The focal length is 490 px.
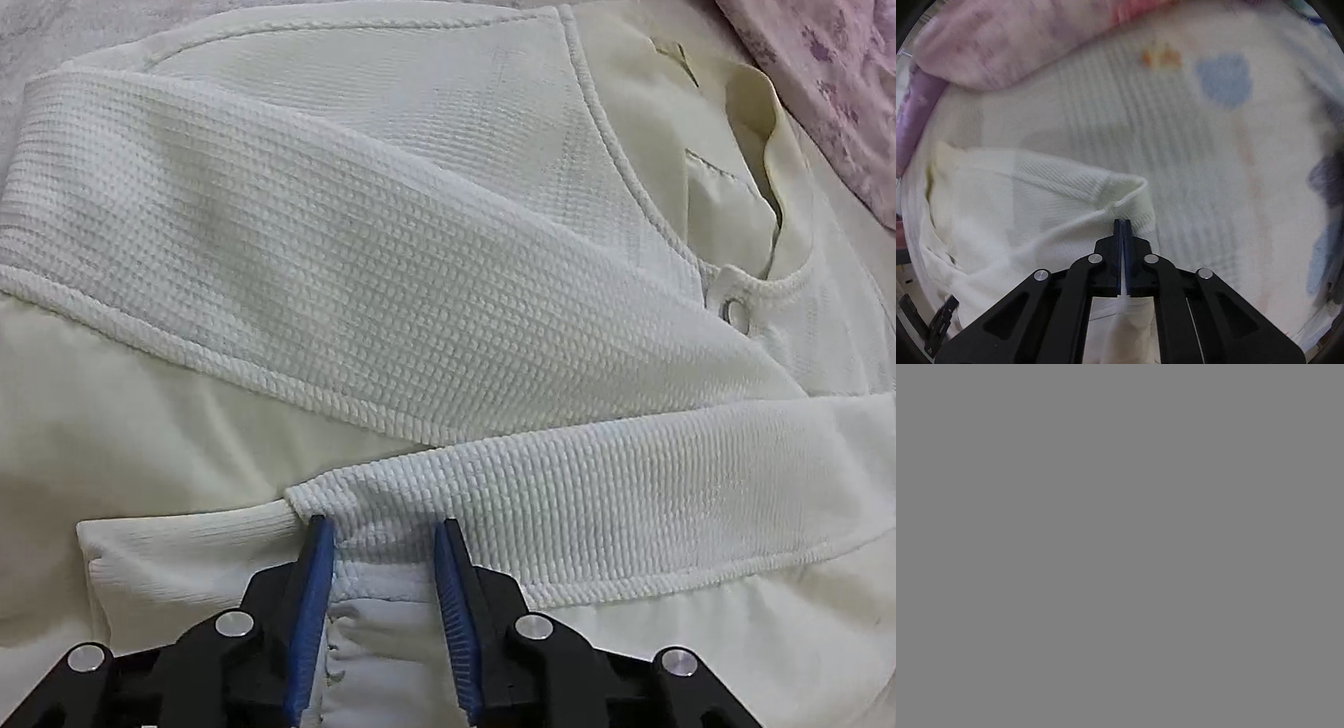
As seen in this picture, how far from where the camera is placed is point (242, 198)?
0.409ft

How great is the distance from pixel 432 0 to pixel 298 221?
14.3 centimetres

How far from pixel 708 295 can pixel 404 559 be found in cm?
15.0

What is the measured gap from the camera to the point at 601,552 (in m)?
0.138

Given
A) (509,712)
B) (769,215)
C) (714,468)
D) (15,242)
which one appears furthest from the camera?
(769,215)

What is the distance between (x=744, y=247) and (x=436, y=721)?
21.5cm

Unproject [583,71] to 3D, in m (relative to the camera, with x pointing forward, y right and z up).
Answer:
(0.185, 0.063, 0.130)

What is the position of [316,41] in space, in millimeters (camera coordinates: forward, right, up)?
(161, -47, 130)

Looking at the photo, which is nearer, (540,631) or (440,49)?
(540,631)

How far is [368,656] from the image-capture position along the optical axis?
11.9 cm

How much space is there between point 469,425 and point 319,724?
9.7 centimetres

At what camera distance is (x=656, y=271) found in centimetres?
17.0

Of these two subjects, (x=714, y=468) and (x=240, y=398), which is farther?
(x=714, y=468)

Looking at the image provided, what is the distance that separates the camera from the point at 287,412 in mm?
129

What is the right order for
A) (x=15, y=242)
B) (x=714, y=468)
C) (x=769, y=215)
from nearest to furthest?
(x=15, y=242) → (x=714, y=468) → (x=769, y=215)

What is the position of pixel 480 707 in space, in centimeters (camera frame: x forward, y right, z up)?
(6.4, 0.7, -5.4)

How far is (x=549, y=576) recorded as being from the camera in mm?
132

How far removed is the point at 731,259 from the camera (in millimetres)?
183

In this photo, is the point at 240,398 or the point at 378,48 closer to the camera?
the point at 240,398

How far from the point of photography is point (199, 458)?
119 mm

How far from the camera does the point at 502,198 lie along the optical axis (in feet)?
0.493

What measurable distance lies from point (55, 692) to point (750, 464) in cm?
20.9

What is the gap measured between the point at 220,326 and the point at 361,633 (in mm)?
94
